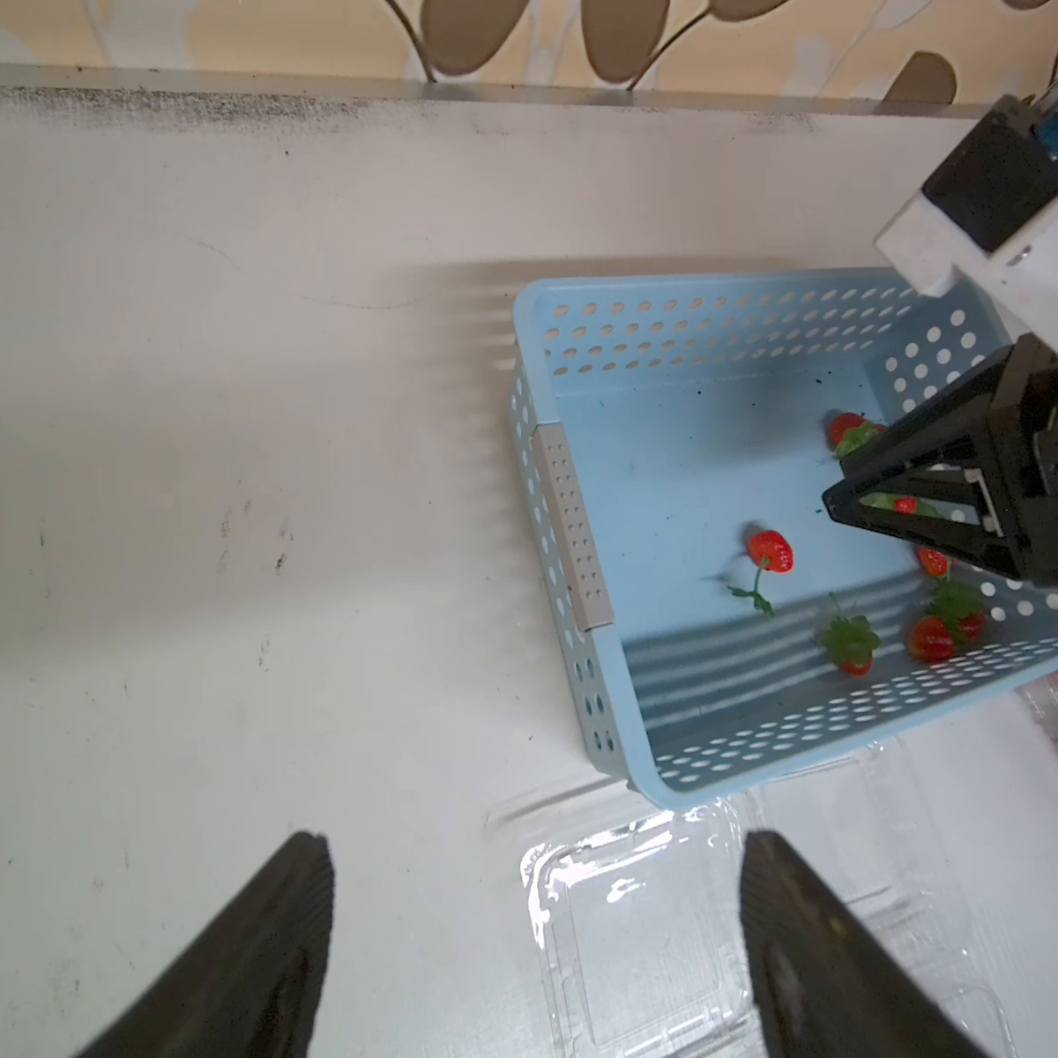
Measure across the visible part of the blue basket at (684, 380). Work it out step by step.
Physical span ≈ 21.3 cm
Edges: (731, 275), (880, 738)
Apparent span = √((880 − 731)² + (738 − 275)²) = 486 px
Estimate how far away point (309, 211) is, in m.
0.34
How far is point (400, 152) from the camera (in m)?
0.37
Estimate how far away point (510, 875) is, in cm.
26.2
